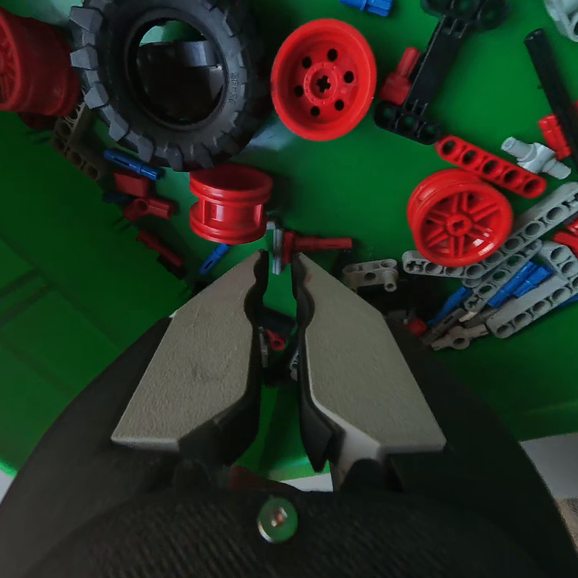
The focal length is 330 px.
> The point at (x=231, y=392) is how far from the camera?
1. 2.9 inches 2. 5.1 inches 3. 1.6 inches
1. 2.9 inches
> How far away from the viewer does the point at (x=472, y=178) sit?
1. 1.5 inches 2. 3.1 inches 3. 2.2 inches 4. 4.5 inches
4. 4.5 inches
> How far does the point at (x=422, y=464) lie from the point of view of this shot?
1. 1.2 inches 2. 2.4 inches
2. 2.4 inches
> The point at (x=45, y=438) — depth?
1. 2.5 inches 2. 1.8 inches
1. 2.5 inches
